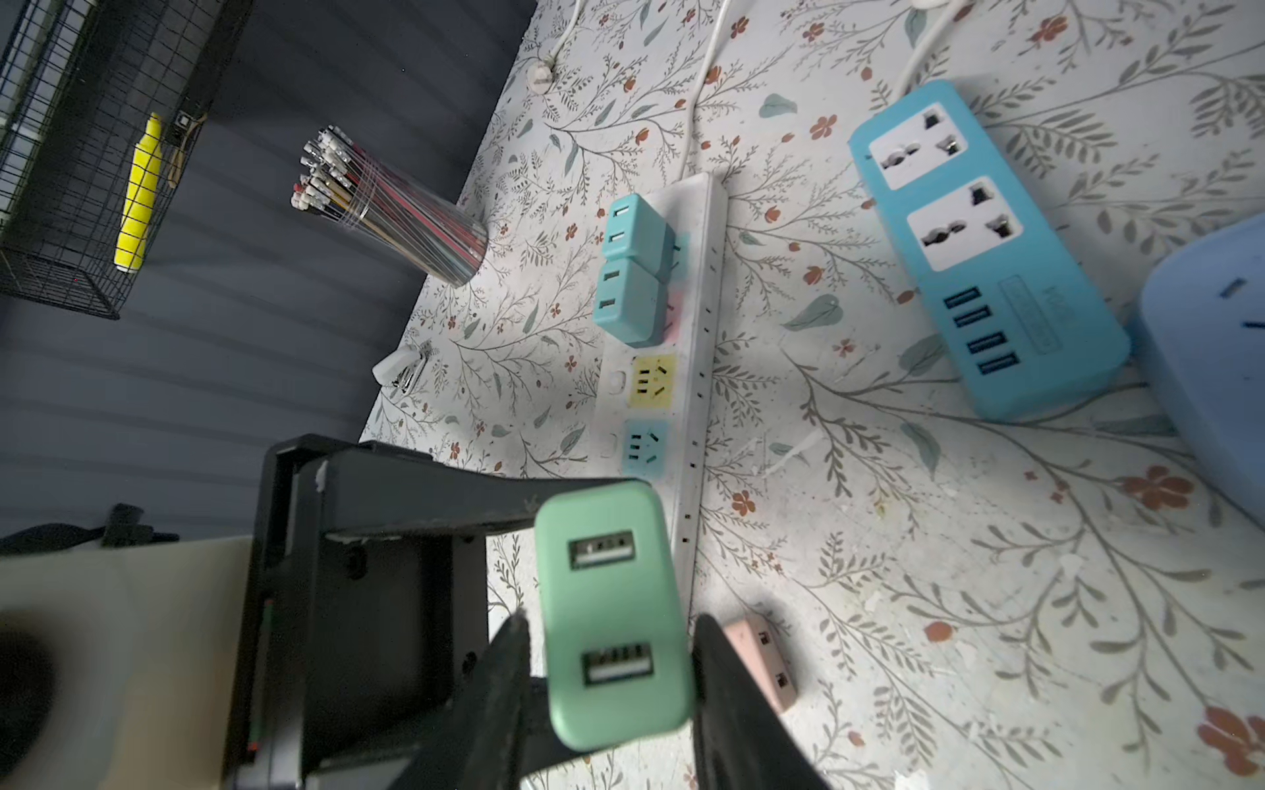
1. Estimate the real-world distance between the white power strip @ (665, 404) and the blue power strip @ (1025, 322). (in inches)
6.8 in
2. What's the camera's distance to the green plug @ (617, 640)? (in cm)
7.8 cm
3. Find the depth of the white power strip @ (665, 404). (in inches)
11.2 in
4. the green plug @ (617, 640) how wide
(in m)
0.025 m
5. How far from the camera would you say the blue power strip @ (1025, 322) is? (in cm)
18.0 cm
